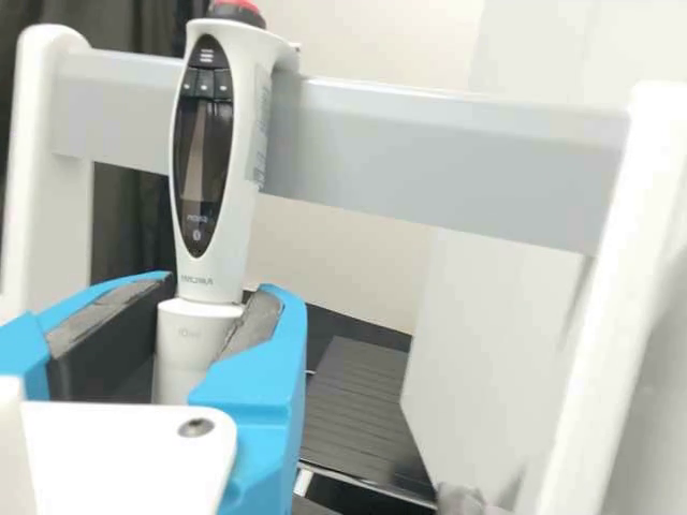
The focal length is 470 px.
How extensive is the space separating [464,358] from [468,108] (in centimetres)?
24.6

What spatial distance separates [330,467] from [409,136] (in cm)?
42.2

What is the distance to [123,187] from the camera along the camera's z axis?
108.2 centimetres

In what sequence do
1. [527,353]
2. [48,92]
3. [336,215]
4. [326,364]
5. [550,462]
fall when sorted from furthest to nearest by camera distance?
1. [336,215]
2. [326,364]
3. [527,353]
4. [48,92]
5. [550,462]

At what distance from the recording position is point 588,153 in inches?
6.47

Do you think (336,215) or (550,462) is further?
(336,215)

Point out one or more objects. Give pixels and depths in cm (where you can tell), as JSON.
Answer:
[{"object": "tall white pipette", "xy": [240, 86]}, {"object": "long grey plastic bar", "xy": [441, 167], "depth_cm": 18.0}]

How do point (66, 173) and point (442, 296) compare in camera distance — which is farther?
point (442, 296)

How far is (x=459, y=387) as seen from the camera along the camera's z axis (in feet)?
1.230

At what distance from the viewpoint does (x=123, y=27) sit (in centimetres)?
91.5

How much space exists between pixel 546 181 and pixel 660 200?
35 millimetres

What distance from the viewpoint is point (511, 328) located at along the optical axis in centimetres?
30.8

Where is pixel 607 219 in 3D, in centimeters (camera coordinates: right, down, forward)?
(9.0, -1.3, 16.4)

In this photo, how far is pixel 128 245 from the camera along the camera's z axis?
1.130 m

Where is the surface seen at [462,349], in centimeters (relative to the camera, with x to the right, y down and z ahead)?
(9.3, 7.5, 38.0)

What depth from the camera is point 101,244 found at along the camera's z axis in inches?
41.95

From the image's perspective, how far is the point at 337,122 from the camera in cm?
18.9

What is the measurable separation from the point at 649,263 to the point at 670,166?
0.032m
